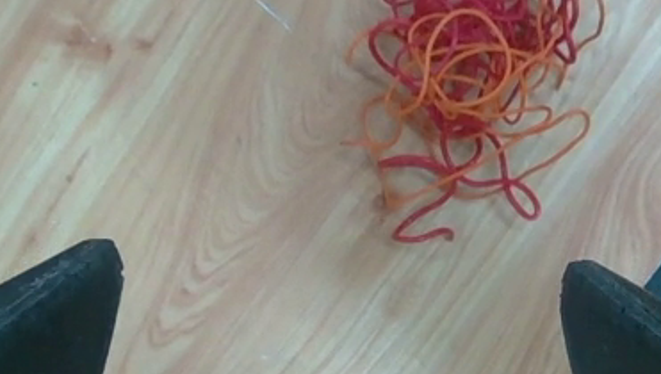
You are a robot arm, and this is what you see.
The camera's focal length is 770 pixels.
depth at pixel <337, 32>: 0.361 m
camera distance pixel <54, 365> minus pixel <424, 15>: -0.201 m
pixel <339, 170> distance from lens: 0.363 m
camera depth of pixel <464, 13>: 0.285 m
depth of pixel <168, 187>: 0.377 m
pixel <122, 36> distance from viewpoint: 0.379 m
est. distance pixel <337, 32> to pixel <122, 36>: 0.107 m
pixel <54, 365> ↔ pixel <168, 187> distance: 0.261 m
